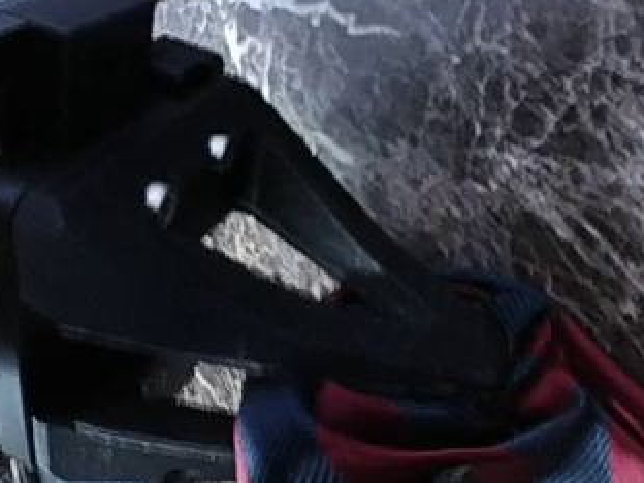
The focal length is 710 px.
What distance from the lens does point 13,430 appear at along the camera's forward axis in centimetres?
12.6

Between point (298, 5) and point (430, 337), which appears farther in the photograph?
point (298, 5)

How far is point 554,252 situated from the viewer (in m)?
0.124

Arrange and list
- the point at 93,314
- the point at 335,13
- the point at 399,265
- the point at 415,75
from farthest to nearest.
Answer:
1. the point at 335,13
2. the point at 415,75
3. the point at 399,265
4. the point at 93,314

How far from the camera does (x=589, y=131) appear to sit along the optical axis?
0.374 feet

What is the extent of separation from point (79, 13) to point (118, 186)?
0.108 ft

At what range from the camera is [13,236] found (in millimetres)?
96

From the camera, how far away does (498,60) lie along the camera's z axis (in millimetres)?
129

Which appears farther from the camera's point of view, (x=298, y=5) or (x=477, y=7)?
(x=298, y=5)

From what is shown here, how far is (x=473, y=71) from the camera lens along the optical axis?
0.135 metres

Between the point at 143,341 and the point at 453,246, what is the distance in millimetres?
70

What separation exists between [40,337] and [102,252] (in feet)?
0.093

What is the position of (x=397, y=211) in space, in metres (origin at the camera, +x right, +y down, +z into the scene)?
(0.017, -0.007, 0.162)

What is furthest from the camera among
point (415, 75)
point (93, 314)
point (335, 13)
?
point (335, 13)

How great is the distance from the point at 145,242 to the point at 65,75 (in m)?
0.031

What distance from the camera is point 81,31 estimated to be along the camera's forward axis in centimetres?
10.7

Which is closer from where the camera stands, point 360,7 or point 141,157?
point 141,157

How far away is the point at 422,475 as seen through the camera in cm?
10.6

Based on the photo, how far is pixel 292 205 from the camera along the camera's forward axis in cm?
13.6

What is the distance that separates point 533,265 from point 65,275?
83 millimetres

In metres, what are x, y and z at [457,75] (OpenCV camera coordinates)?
(0.028, -0.034, 0.140)

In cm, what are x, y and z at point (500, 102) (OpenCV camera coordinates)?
(3.4, -2.6, 13.1)

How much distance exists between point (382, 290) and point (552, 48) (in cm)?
5.2
